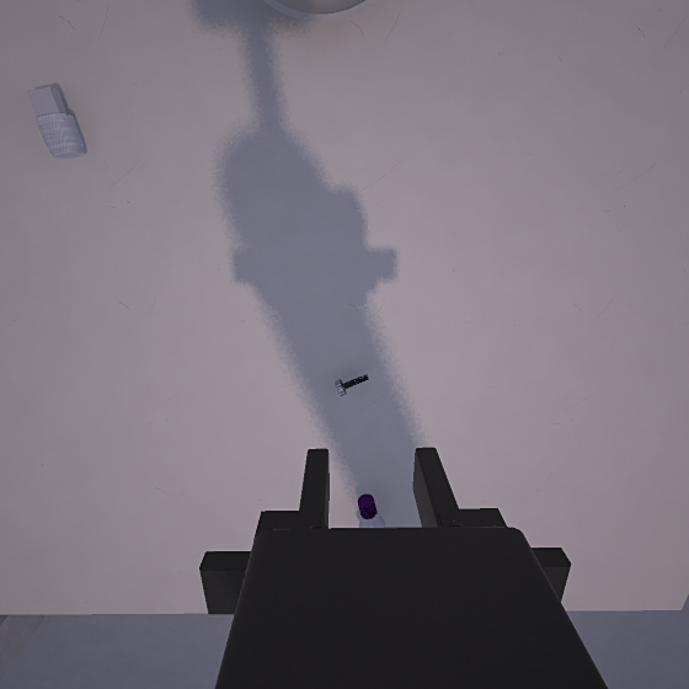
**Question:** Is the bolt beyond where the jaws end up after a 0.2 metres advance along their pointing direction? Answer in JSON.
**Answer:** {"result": false}

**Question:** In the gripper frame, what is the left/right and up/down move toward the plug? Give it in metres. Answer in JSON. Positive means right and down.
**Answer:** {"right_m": -0.170, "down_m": -0.140}

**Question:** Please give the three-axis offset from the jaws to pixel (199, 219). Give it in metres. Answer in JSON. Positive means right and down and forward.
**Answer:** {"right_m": -0.103, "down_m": -0.089, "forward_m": 0.132}

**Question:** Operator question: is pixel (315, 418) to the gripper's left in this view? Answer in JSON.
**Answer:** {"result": true}

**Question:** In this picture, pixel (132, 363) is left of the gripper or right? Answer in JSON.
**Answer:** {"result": "left"}

